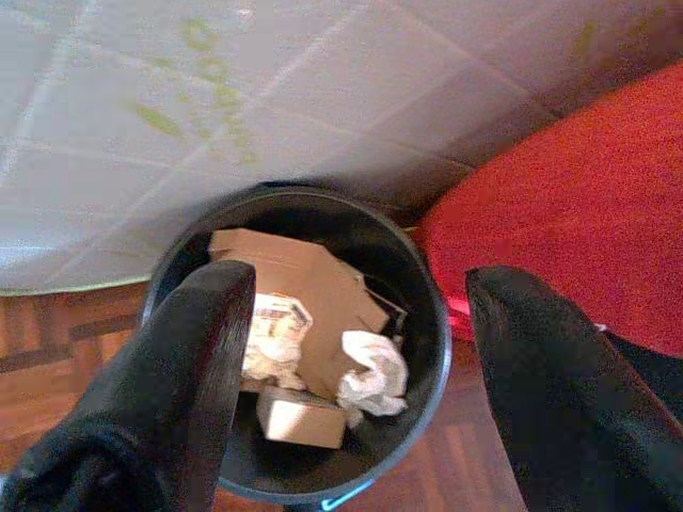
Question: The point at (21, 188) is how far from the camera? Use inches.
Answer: 12.8 in

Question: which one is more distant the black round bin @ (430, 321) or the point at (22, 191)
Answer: The black round bin @ (430, 321)

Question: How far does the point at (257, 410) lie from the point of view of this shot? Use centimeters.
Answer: 50.0 cm

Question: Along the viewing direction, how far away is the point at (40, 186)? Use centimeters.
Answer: 33.1 cm

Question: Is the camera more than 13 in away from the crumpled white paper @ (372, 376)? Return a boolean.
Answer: True

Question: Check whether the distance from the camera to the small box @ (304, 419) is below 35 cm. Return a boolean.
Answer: False

